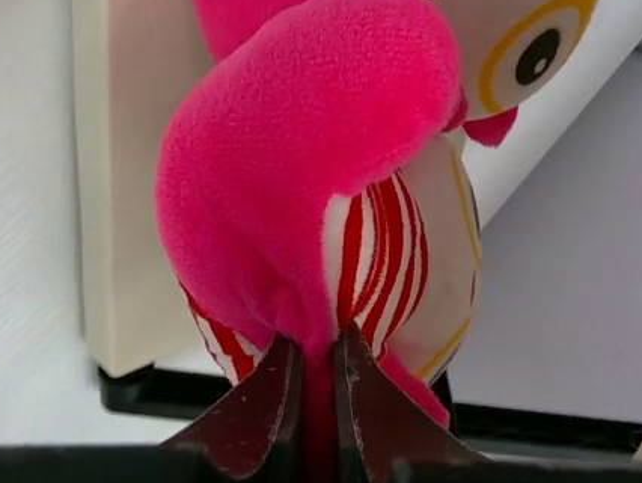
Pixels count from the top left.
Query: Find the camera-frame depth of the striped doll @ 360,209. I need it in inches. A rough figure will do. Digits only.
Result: 5
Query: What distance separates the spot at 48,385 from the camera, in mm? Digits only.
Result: 269
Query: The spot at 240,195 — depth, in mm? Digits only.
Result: 117
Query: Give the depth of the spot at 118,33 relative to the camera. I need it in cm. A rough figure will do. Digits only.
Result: 20
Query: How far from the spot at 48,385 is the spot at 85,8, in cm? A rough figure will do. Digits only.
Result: 17
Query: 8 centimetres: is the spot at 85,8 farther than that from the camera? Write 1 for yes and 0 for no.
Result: 1
